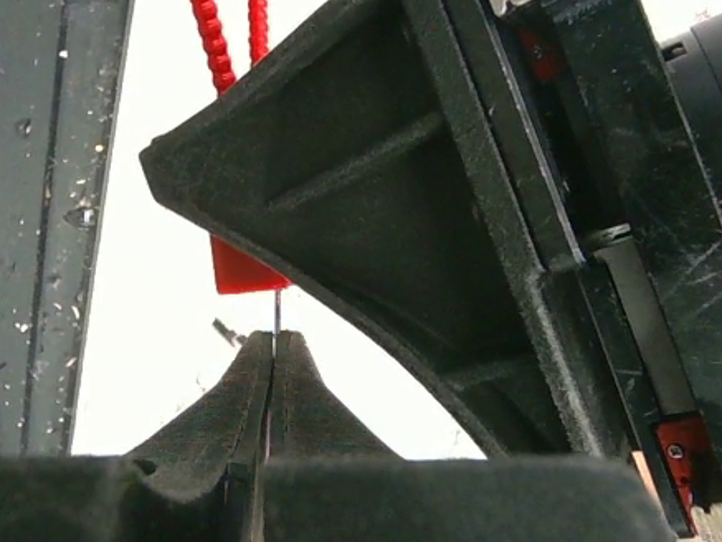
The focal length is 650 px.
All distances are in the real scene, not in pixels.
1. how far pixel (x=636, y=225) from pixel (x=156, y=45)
Roughly 26.2 cm in a straight line.
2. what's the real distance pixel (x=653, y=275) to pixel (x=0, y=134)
About 27.9 cm, straight-line.
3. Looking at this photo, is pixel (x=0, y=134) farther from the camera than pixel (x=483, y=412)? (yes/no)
Yes.
